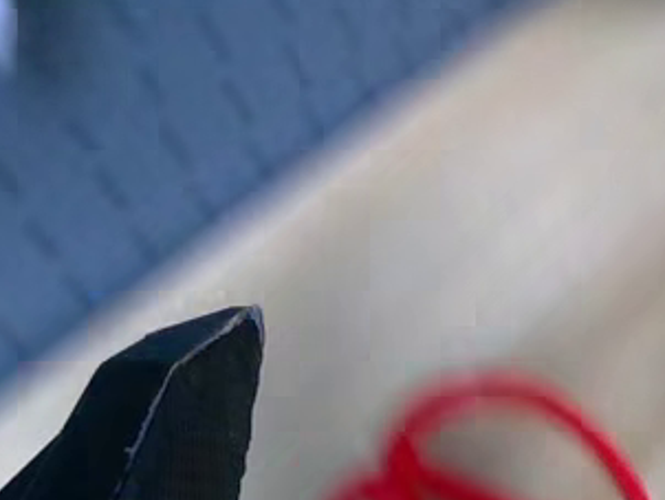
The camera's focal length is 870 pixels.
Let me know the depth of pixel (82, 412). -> 7.7cm
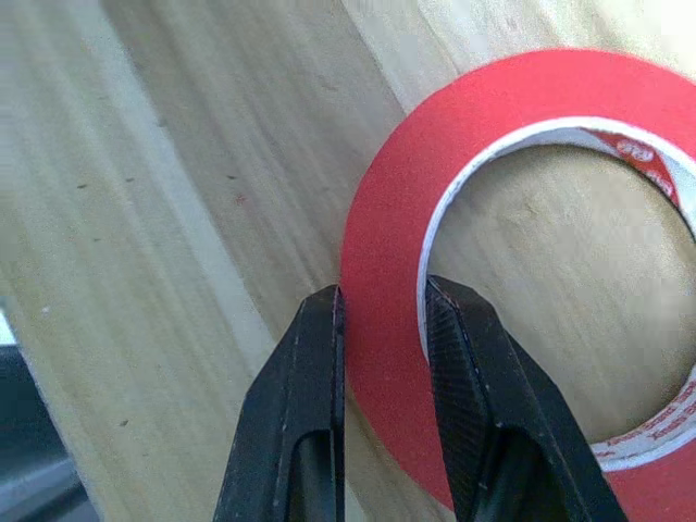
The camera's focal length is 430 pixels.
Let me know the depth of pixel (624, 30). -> 12.3cm
